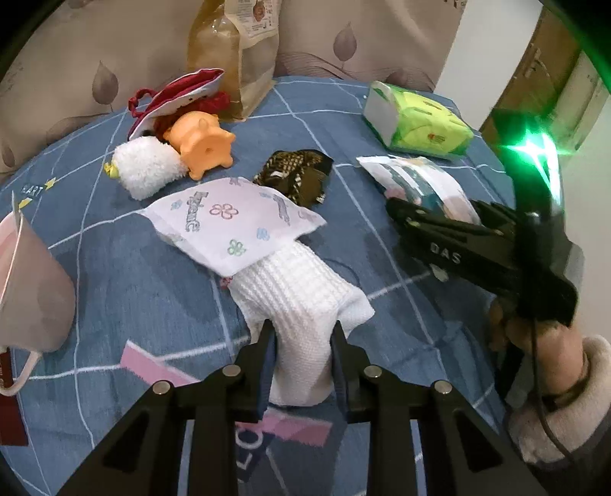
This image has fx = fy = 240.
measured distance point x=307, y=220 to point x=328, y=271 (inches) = 1.4
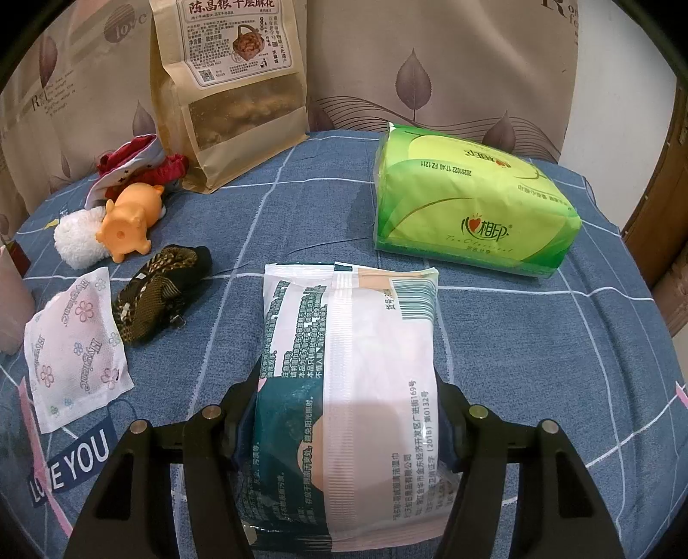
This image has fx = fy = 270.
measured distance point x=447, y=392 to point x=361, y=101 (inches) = 14.7
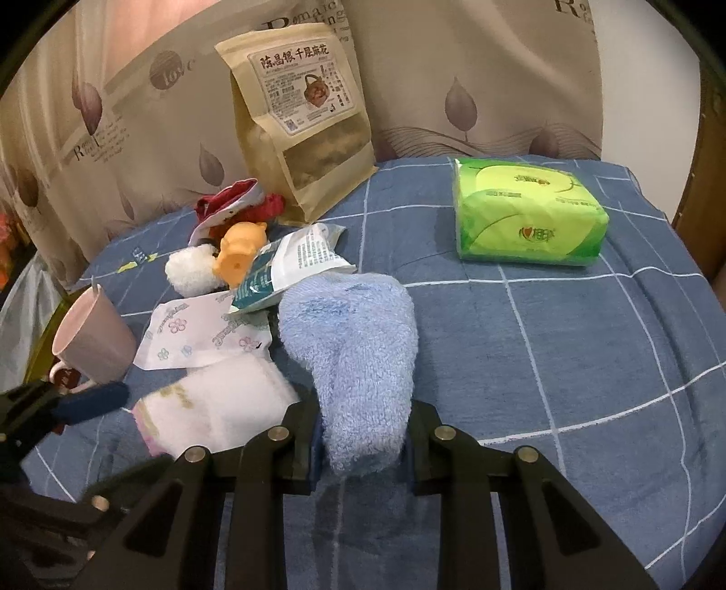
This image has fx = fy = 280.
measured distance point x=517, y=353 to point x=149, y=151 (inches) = 25.9
